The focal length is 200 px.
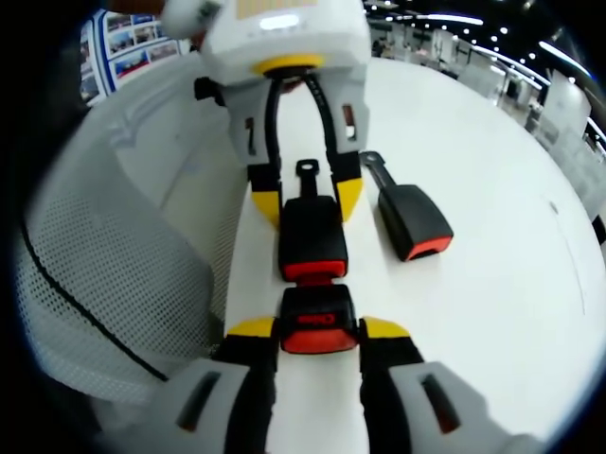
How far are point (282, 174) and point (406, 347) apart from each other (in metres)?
0.218

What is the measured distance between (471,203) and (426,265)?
0.125m

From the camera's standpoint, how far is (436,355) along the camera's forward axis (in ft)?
0.372

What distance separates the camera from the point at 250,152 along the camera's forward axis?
0.423ft

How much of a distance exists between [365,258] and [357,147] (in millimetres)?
92

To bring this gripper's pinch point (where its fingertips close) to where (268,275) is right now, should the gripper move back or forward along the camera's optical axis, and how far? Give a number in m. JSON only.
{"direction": "forward", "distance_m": 0.040}

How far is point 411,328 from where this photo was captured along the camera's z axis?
5.12 inches

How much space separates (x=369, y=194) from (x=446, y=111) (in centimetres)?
44.8

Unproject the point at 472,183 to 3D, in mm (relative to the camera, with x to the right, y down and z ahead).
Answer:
(235, -69, 213)

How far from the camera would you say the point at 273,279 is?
163 millimetres

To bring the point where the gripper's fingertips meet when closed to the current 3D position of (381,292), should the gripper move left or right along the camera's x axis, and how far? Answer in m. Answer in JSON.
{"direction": "right", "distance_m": 0.054}

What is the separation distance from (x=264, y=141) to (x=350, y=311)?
0.417 feet

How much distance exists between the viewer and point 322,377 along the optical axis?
117 millimetres

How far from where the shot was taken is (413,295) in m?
0.145

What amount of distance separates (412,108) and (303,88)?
0.291m

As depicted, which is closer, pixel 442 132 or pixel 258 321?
pixel 258 321

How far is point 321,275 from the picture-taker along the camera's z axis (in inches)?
5.69

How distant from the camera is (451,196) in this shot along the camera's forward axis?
201mm

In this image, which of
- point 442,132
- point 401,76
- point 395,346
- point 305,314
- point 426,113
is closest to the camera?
point 395,346

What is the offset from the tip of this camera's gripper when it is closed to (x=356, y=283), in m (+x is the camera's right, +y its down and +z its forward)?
(0.034, -0.020, 0.031)

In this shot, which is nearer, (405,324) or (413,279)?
(405,324)

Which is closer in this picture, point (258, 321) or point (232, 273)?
point (258, 321)

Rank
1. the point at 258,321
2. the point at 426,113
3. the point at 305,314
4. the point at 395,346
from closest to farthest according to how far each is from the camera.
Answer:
the point at 395,346 < the point at 258,321 < the point at 305,314 < the point at 426,113

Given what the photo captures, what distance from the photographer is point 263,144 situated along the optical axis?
0.126 metres

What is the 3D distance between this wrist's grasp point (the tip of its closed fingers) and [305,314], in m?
0.013

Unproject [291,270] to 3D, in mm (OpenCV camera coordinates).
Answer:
(-13, 27, 140)

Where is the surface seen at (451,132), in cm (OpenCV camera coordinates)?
(28.9, -20.2, 29.6)
